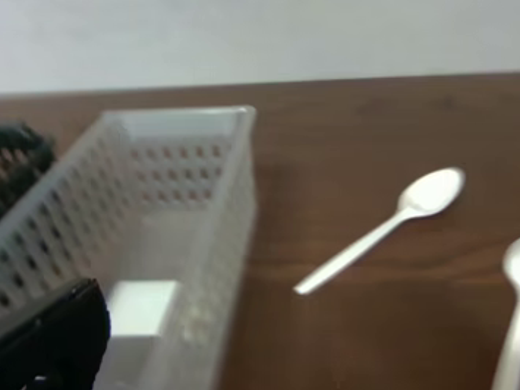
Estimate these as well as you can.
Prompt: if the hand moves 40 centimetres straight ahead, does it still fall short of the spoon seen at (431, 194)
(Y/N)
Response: N

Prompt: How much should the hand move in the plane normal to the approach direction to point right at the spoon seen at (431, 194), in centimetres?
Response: 8.9 right; 13.1 down

